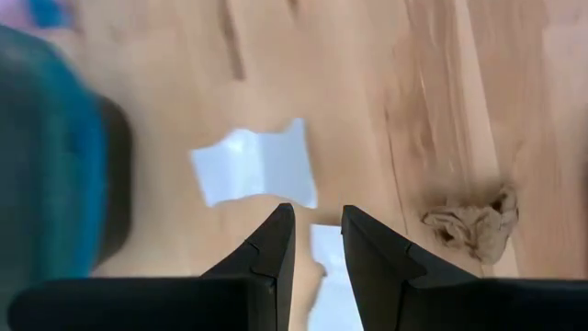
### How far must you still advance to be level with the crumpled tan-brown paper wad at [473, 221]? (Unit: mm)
Looks like 91 mm.

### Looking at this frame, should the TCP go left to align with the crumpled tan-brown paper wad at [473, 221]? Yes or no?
no

